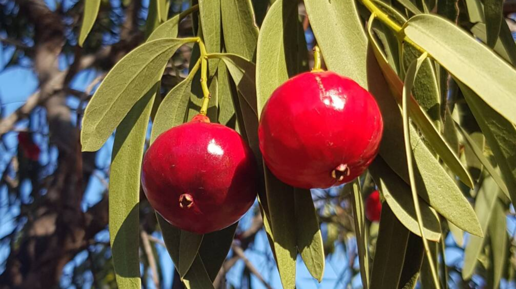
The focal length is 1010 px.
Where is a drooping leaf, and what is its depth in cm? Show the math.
Position in the image: (419, 121)
Edge pixels: (368, 27), (470, 186)
Span in pixels = √((470 − 368)² + (186 − 27)²) = 189 px
True span ≈ 3.8 cm
Depth = focal length × true span ÷ span in pixels = 1010 × 3.8 ÷ 189 = 20.3 cm
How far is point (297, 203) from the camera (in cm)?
21.3
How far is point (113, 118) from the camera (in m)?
0.224
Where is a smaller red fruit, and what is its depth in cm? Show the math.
Position in the image: (200, 176)
Edge pixels: (146, 151), (254, 201)
Span in pixels = √((254 − 146)² + (201 − 151)²) = 119 px
True span ≈ 2.4 cm
Depth = focal length × true span ÷ span in pixels = 1010 × 2.4 ÷ 119 = 20.4 cm
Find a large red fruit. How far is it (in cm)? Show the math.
Position in the image: (320, 130)
Edge pixels: (261, 150), (378, 110)
Span in pixels = √((378 − 261)² + (150 − 110)²) = 124 px
True span ≈ 2.4 cm
Depth = focal length × true span ÷ span in pixels = 1010 × 2.4 ÷ 124 = 19.5 cm
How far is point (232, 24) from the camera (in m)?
0.236
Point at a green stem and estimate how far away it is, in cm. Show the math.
Position in the image: (203, 77)
Edge pixels: (201, 40), (205, 115)
Span in pixels = √((205 − 201)² + (115 − 40)²) = 75 px
True span ≈ 1.7 cm
Depth = focal length × true span ÷ span in pixels = 1010 × 1.7 ÷ 75 = 22.9 cm
